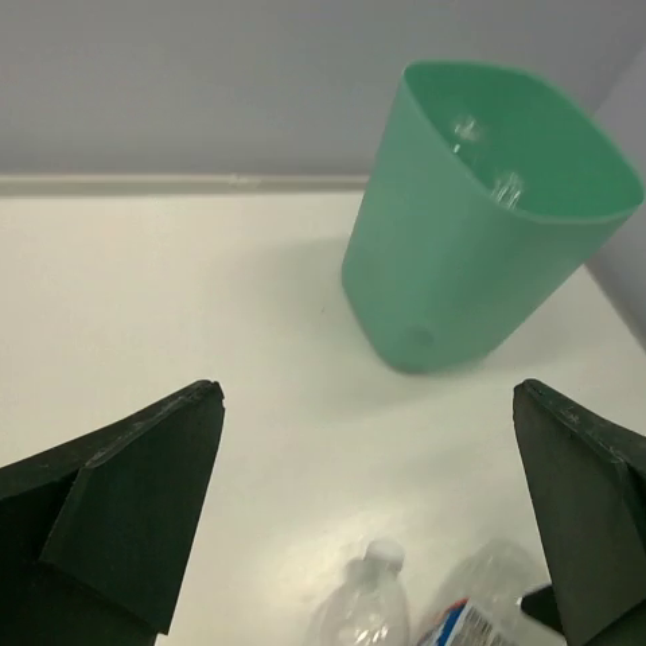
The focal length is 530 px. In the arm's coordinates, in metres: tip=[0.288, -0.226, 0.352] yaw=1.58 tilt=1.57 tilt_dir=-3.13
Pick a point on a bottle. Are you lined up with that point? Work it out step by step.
Bottle: at (365, 611)
Where the gripper would land, going straight down: (234, 619)
Offset right in the picture ≈ 0.094 m
Offset up in the picture ≈ 0.006 m
Picture right, in the arm's axes = (cos(yaw), sin(yaw)) = (cos(1.58), sin(1.58)) = (-0.009, 1.000)
Picture up, in the arm's axes = (-sin(yaw), cos(yaw)) = (-1.000, -0.009)
Move = offset right · picture right + offset up · picture up = 0.094 · (-0.009, 1.000) + 0.006 · (-1.000, -0.009) = (-0.007, 0.094) m
Target = tip + move = (0.288, -0.226) + (-0.007, 0.094) = (0.281, -0.132) m
Length of the move = √((-0.007)² + 0.094²) = 0.094 m
Lined up (within 0.02 m)? 0.094 ≥ 0.02, so no
